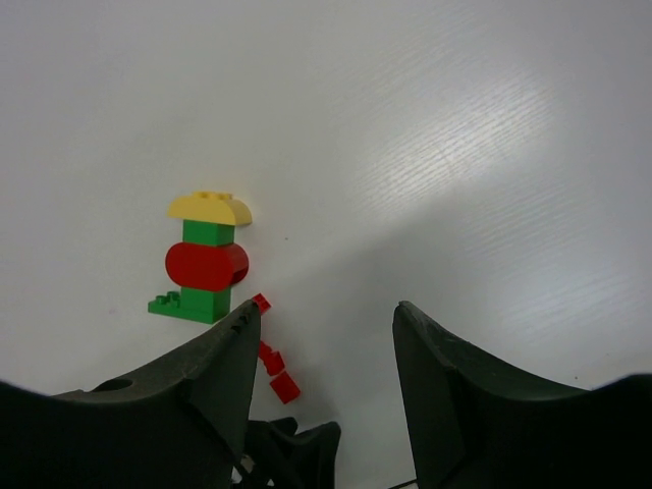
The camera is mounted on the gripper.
I want to know how far the surface at [456, 378] is from the camera.
(A) 77 mm
(B) 54 mm
(C) 37 mm
A
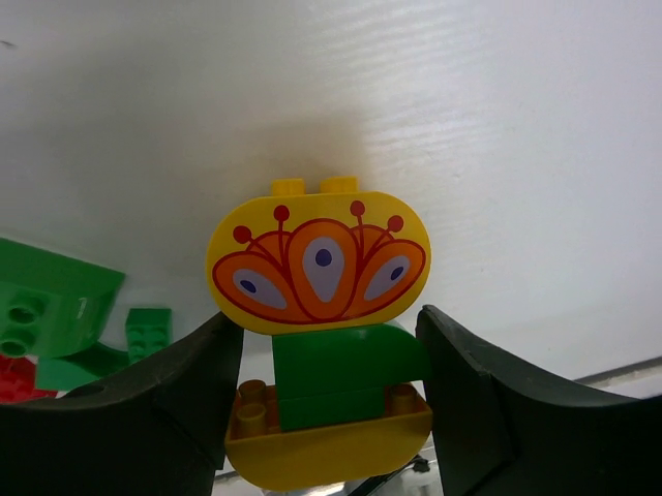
I want to know how far the surface at [540, 296] is from the camera.
(A) 201 mm
(B) 64 mm
(C) 113 mm
A
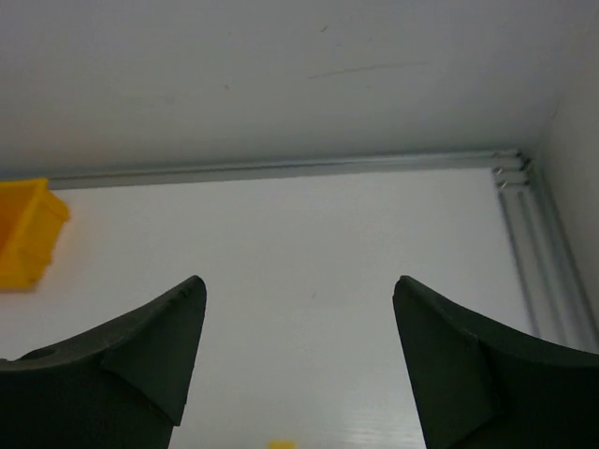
I want to know how far the surface at [544, 57] is from the camera.
(A) 1010 mm
(B) 480 mm
B
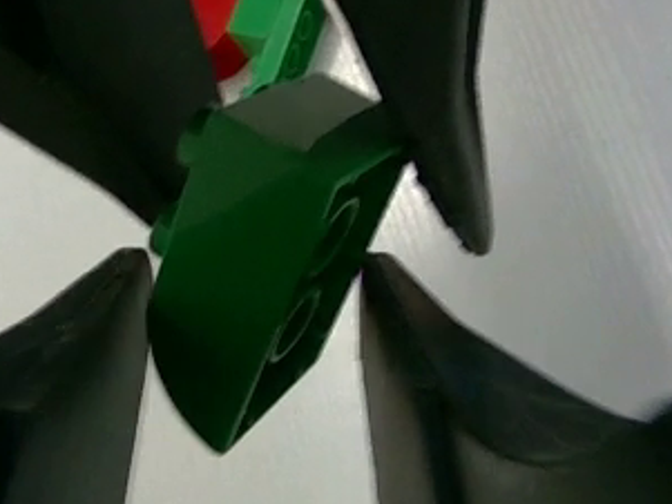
I want to know how far the surface at [70, 386] is from the camera.
(A) 104 mm
(B) 225 mm
(C) 485 mm
A
